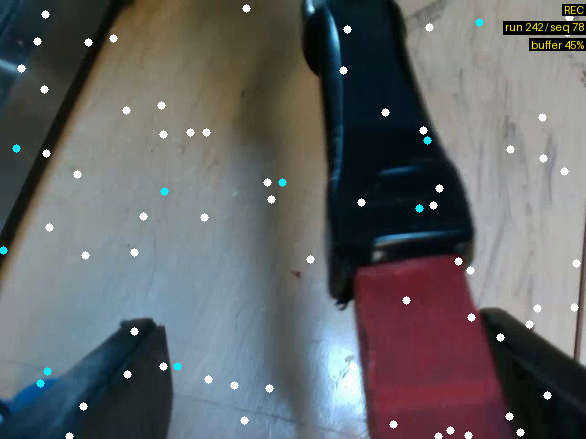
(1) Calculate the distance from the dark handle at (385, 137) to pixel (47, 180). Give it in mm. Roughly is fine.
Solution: ~200 millimeters
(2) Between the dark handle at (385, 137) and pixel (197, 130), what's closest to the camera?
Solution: the dark handle at (385, 137)
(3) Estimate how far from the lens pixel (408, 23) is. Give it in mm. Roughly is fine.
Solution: ~300 millimeters
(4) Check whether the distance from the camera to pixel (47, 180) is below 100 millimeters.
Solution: no
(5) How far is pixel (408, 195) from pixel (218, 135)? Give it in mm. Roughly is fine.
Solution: ~185 millimeters
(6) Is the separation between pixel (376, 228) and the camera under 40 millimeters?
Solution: no
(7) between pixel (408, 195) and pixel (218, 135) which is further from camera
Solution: pixel (218, 135)
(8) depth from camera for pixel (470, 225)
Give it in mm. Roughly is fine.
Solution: ~97 millimeters
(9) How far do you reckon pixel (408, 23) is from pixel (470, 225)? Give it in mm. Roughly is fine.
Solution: ~233 millimeters
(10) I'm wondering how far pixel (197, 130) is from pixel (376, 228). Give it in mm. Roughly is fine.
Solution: ~192 millimeters
